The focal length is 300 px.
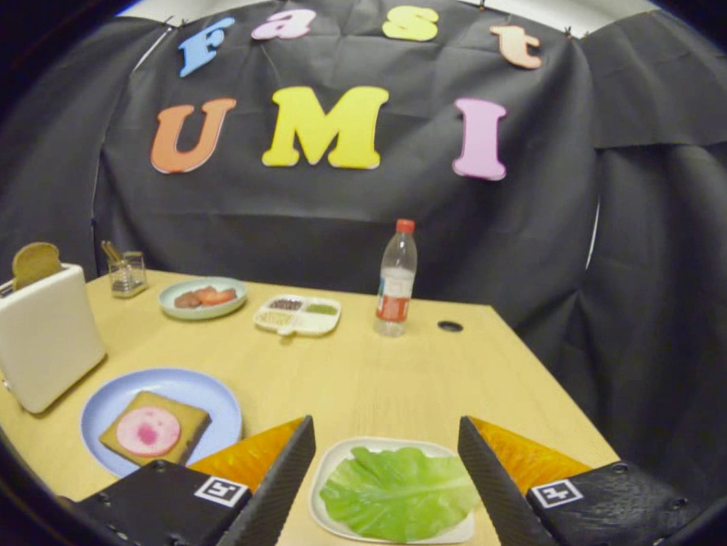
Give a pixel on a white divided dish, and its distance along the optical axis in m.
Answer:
(298, 314), 0.582 m

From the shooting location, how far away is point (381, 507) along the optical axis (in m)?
0.169

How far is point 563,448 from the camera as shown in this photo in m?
0.226

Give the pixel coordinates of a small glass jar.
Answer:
(127,274)

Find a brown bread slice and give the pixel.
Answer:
(35, 264)

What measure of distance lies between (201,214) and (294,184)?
0.331 metres

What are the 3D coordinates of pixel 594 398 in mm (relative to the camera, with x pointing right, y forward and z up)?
(661, 586, -416)

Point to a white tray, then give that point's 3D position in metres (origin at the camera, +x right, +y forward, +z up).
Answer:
[345,455], at (-0.024, 0.243, -0.207)

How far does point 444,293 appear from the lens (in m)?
0.891

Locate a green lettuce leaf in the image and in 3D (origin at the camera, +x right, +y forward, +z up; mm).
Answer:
[399,492], at (23, 187, -217)

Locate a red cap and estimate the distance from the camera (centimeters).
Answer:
[405, 227], 50.8 centimeters

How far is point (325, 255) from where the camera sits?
0.872m

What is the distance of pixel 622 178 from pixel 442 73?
660 millimetres

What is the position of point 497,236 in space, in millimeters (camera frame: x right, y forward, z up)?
(401, 832, 132)

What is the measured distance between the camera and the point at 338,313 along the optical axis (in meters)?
0.597

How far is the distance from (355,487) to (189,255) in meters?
0.934

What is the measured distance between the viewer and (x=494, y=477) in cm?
7.4

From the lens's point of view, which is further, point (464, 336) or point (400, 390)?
point (464, 336)

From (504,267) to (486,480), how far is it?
864 millimetres

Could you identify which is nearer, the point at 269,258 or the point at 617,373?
the point at 617,373

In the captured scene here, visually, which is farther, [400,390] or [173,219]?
[173,219]

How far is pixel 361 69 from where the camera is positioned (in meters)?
0.717

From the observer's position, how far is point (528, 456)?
0.082 metres
